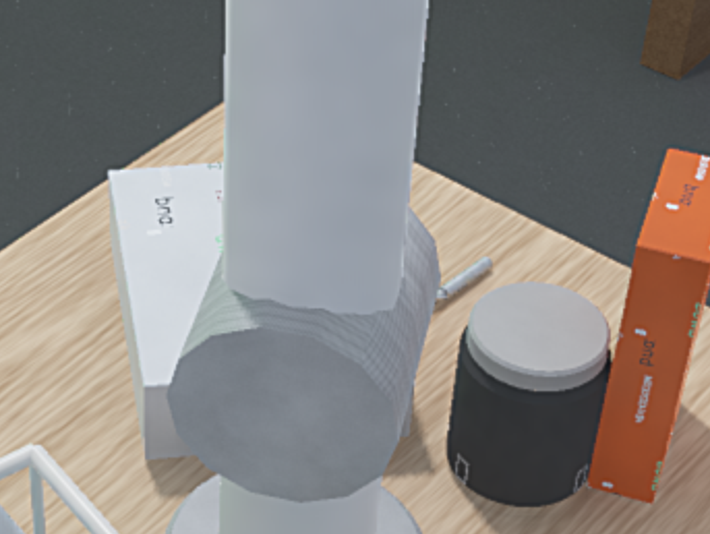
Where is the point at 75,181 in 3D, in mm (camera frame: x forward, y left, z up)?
(2794, 412, 128)

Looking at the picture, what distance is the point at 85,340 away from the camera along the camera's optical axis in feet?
3.880

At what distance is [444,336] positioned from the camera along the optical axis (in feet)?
3.960

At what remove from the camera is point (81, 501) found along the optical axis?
34.07 inches

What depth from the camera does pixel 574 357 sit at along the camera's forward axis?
3.412 ft

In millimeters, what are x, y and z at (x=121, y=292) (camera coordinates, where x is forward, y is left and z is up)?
(1193, 147, -16)

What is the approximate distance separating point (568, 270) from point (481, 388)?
0.235 meters

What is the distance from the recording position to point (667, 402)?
3.466 feet

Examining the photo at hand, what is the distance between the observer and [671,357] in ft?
3.400

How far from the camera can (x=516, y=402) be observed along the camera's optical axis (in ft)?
3.413

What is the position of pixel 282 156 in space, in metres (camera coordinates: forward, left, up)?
(0.801, 0.030, 0.047)

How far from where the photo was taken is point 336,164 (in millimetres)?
800

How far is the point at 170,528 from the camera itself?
102.2 centimetres
